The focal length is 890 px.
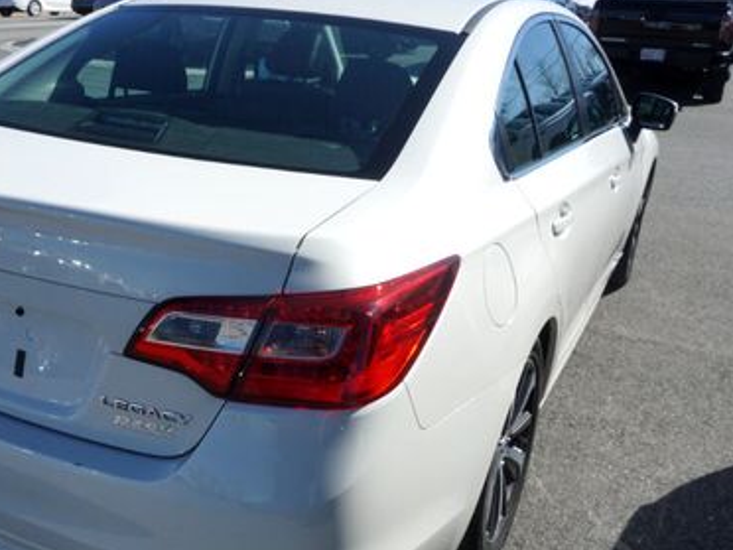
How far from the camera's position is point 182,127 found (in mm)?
2449

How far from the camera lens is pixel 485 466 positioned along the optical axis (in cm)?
234

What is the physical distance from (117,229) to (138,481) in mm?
518

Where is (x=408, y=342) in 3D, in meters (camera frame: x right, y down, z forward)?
(0.09, 0.14, 1.88)

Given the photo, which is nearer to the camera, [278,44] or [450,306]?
[450,306]

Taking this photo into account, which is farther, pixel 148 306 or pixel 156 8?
pixel 156 8

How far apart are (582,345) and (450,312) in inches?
110

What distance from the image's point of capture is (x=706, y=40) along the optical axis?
14089mm

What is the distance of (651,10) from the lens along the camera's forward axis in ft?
46.9

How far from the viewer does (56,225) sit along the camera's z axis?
72.0 inches

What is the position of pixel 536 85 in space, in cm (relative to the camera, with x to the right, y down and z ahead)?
(58, -65, 315)

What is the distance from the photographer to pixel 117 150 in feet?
7.36

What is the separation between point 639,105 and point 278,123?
101 inches

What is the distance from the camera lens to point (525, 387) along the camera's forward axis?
2788 millimetres

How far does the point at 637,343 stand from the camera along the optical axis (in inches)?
187

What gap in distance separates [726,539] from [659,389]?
1186 millimetres

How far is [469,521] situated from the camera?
244cm

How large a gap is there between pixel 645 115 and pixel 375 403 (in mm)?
3156

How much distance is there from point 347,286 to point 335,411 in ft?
0.81

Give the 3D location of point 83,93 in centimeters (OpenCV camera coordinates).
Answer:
(-89, -57, 277)

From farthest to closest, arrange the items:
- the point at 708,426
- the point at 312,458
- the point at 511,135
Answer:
the point at 708,426
the point at 511,135
the point at 312,458

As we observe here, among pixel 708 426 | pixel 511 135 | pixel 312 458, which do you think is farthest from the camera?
pixel 708 426

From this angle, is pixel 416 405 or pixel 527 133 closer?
pixel 416 405
